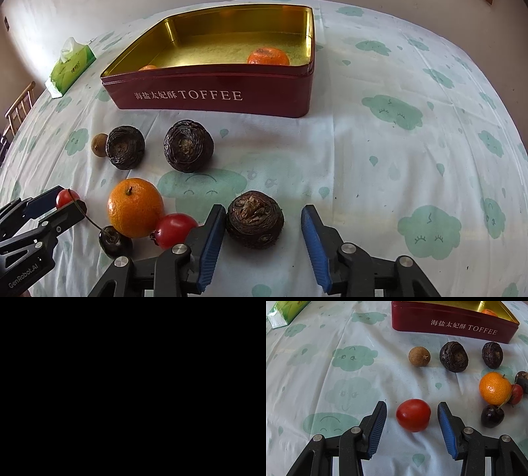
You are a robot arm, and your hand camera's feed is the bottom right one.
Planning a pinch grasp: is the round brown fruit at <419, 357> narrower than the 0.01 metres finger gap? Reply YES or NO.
NO

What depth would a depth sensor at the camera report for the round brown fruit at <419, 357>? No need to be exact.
I'd estimate 0.15 metres.

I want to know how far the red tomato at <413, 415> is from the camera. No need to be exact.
I'd estimate 0.11 metres.

